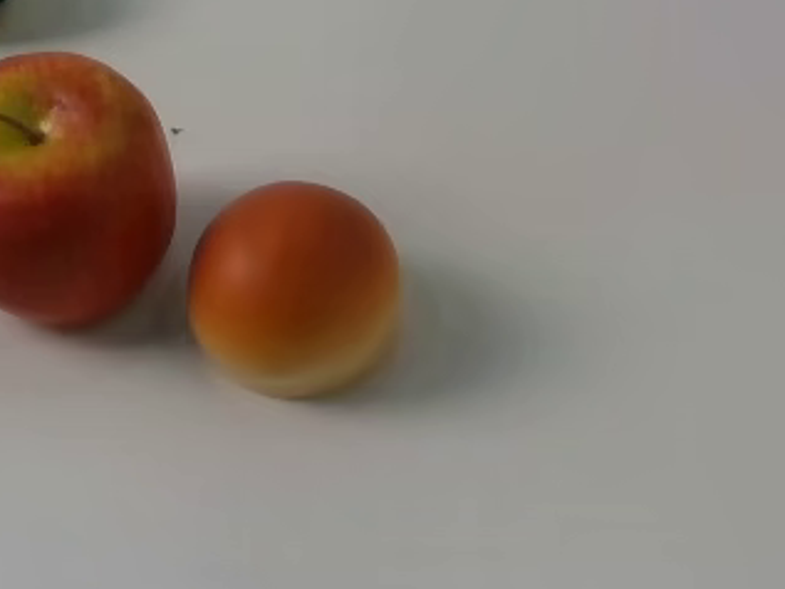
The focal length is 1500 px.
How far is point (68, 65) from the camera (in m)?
0.466
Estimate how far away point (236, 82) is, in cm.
55.2
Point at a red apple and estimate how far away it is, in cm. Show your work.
Pixel: (45, 176)
Edges: (45, 53), (45, 322)
Size in the image = 322 - 53 = 269 px
Physical size ≈ 8.3 cm
Depth = focal length × physical size / size in the image = 1500 × 8.3 / 269 = 46.3 cm
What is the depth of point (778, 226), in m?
0.501
